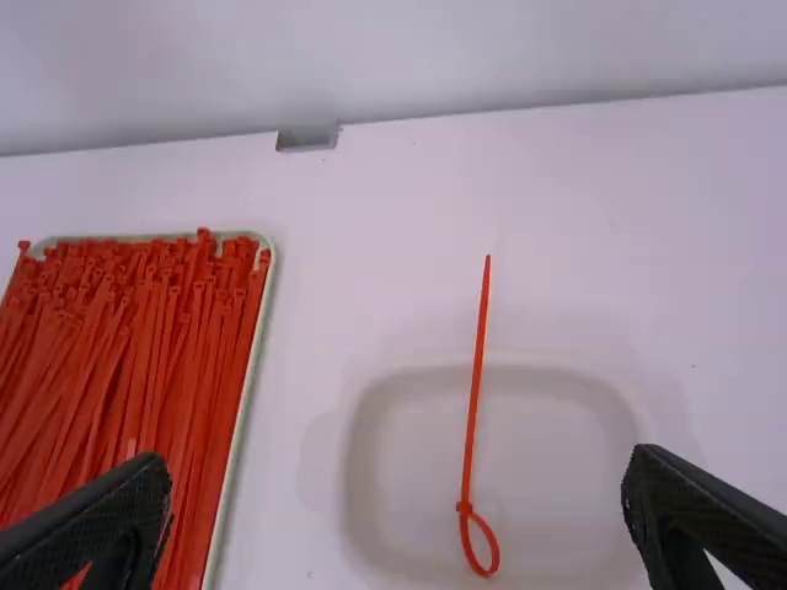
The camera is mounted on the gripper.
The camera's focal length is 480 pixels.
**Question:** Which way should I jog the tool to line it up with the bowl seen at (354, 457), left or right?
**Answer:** left

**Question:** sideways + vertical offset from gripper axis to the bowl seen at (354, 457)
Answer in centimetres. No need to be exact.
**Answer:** left: 3, down: 16

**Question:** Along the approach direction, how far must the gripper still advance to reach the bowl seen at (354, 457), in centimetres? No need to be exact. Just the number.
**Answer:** 17

